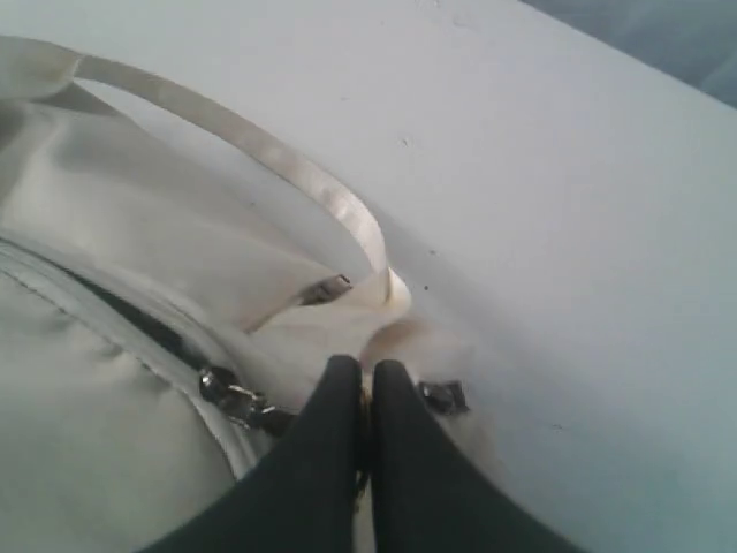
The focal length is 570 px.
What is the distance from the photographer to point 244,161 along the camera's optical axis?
350 mm

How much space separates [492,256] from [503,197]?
0.039 meters

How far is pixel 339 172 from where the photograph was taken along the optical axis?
1.147 feet

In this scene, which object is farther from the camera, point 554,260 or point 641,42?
point 641,42

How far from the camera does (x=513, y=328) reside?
1.100ft

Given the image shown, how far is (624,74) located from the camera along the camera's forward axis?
37.7 cm

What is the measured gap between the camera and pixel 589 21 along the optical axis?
0.411m

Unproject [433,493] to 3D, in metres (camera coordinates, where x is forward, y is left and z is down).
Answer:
(0.071, -0.008, 0.030)

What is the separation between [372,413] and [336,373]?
0.037 feet

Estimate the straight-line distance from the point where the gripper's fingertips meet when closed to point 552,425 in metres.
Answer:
0.239

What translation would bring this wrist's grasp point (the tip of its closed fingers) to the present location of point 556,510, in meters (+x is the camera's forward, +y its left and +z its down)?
(0.193, -0.104, 0.110)

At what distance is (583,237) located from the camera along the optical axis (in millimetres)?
350

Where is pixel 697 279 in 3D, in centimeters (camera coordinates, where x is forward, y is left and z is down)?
(34.7, -20.0, 1.7)

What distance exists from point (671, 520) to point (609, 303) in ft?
0.400

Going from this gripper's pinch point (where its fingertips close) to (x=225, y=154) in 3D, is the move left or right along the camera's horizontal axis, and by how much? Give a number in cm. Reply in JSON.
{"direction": "left", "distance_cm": 8.7}

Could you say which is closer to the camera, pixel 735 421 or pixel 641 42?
pixel 735 421

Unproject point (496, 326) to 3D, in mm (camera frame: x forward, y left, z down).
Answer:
(335, -76, 44)

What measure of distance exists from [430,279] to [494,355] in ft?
0.189

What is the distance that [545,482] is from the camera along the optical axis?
31.6 centimetres

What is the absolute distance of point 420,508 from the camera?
67 mm

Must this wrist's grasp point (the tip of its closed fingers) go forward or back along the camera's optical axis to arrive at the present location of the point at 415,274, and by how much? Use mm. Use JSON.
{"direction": "forward", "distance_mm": 219}

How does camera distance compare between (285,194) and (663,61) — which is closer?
(285,194)

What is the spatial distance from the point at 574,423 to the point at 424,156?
0.180 metres

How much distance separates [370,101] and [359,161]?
41mm

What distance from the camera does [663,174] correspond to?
362 millimetres
